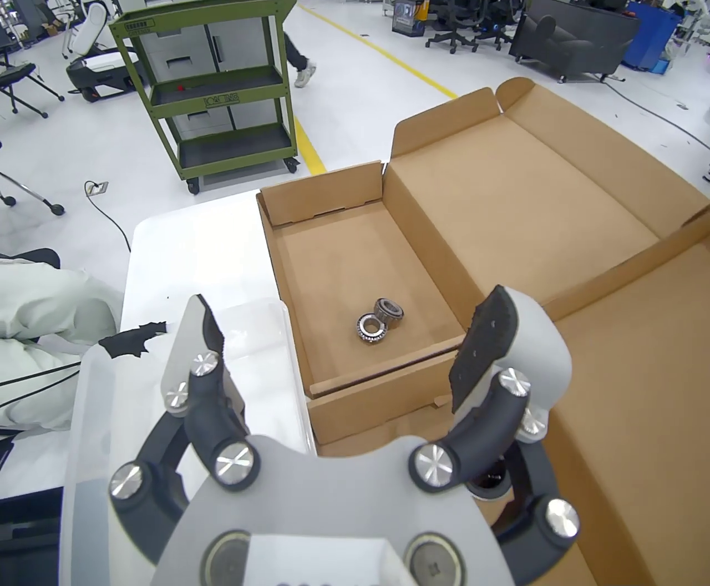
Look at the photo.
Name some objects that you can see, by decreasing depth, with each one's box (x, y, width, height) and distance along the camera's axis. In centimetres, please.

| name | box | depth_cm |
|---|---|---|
| black office chair | [474, 0, 47, 51] | 248.4 |
| black office chair | [425, 0, 63, 54] | 238.8 |
| gray metal cabinet | [229, 100, 49, 29] | 145.4 |
| gray metal cabinet | [172, 107, 62, 33] | 143.3 |
| green utility cart | [110, 0, 188, 194] | 124.1 |
| gray metal cabinet | [207, 18, 62, 53] | 120.9 |
| gray metal cabinet | [141, 26, 75, 57] | 117.9 |
| brown cardboard box | [259, 78, 451, 508] | 37.5 |
| metal roller bearing | [356, 313, 31, 30] | 33.5 |
| metal roller bearing | [373, 298, 31, 30] | 31.8 |
| clear plastic container | [59, 299, 257, 287] | 30.0 |

